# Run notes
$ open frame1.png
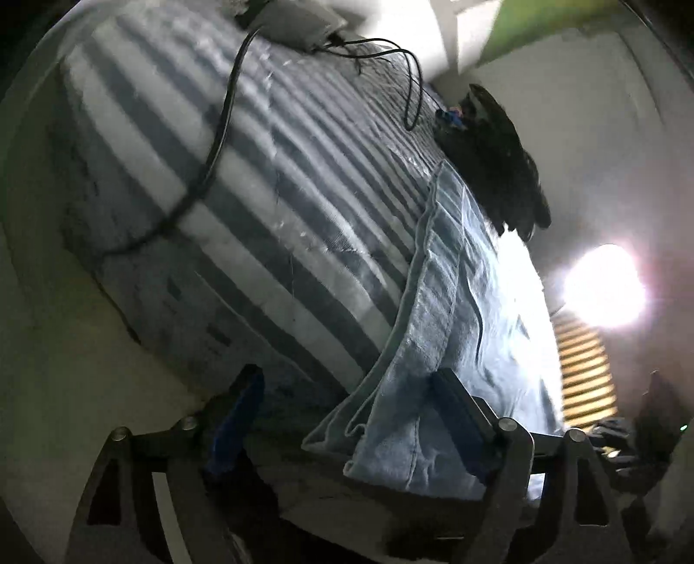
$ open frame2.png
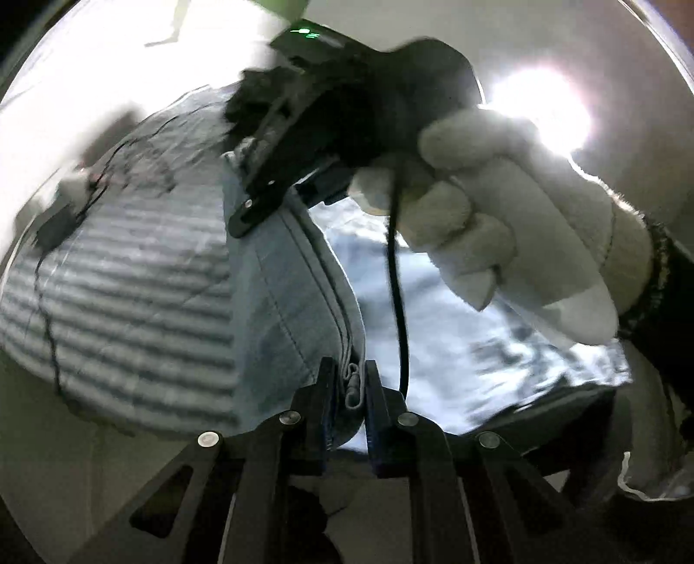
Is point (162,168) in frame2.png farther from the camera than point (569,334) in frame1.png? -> Nope
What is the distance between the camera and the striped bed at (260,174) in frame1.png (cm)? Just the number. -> 9.2
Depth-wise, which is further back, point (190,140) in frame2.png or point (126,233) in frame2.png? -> point (190,140) in frame2.png
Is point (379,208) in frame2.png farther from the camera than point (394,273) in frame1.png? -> Nope
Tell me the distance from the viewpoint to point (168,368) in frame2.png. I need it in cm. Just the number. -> 18.9
